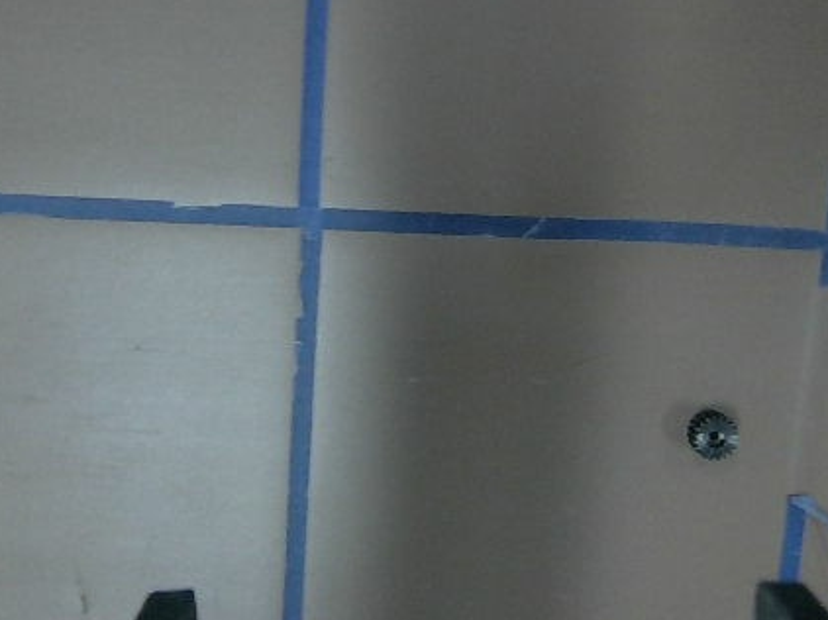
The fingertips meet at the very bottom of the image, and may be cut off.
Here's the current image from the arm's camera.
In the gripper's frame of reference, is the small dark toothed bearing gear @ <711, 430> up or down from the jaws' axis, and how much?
3.5 cm down

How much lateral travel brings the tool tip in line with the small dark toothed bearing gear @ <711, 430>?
12.4 cm right

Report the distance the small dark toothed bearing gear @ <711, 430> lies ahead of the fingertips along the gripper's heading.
23.6 cm

